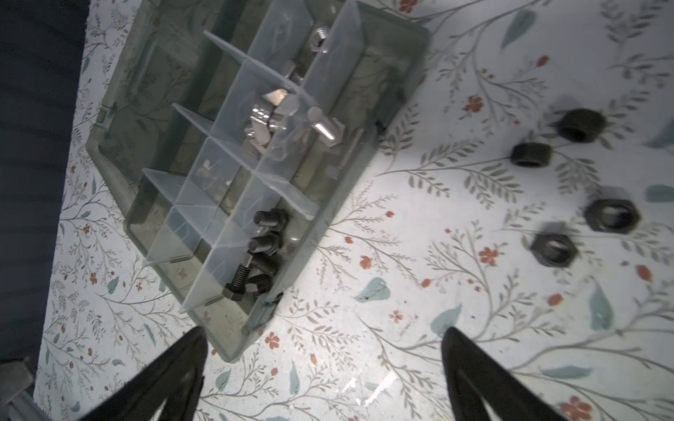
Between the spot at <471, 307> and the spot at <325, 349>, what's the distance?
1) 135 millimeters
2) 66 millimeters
1) 135 millimeters
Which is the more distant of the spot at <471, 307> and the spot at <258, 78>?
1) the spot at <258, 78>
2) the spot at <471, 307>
1) the spot at <258, 78>
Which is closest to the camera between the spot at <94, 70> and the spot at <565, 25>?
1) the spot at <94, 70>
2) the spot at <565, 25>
2) the spot at <565, 25>
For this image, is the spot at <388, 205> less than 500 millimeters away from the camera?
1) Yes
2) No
1) Yes
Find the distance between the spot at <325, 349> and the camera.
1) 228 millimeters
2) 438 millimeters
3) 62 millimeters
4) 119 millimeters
1) 228 millimeters
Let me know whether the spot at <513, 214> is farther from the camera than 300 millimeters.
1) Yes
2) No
2) No
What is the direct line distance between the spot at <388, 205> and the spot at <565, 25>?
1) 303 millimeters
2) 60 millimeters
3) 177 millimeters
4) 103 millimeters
3) 177 millimeters
